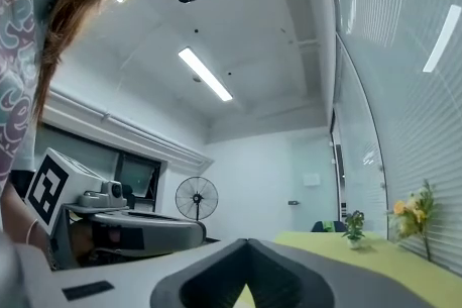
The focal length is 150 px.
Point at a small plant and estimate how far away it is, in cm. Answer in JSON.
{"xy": [354, 233], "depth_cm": 53.7}
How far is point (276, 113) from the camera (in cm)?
339.0
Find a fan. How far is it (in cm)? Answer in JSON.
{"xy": [197, 196], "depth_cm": 275.0}
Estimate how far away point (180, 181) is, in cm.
341.8
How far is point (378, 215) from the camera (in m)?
0.69
